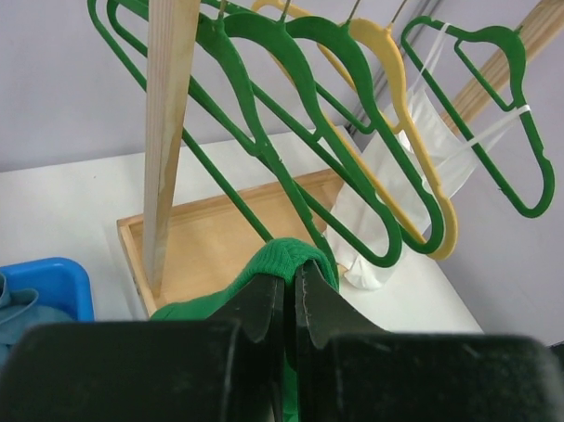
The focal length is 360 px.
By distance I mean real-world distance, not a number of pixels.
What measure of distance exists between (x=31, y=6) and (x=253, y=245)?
50.7 centimetres

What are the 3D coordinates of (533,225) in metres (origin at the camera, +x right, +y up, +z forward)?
(0.497, -0.029, 0.701)

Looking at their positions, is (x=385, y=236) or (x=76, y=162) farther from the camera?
(x=76, y=162)

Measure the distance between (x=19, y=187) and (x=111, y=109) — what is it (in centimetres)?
21.8

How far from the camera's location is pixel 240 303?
8.9cm

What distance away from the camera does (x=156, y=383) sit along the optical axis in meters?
0.03

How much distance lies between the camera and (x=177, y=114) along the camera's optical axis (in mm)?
290

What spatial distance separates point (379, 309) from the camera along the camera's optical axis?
750mm

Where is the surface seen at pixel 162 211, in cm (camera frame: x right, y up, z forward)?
(-13.2, 0.0, 40.2)

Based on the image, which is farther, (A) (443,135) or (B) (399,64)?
(A) (443,135)

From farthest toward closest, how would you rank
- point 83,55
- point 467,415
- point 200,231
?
point 200,231 > point 83,55 > point 467,415

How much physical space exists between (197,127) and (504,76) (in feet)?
1.93

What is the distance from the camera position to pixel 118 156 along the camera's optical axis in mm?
762

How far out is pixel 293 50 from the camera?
293 mm

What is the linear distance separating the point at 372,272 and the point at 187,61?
59.0 centimetres

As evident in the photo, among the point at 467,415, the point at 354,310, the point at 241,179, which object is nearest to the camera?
the point at 467,415

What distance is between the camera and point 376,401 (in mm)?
29

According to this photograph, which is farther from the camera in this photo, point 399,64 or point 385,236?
point 385,236

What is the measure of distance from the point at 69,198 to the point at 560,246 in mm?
930

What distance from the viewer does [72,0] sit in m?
0.50

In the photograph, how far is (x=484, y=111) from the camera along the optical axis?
0.73 m

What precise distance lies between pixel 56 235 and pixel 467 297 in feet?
2.90

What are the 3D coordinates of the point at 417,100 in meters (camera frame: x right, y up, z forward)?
(0.230, 0.188, 0.608)
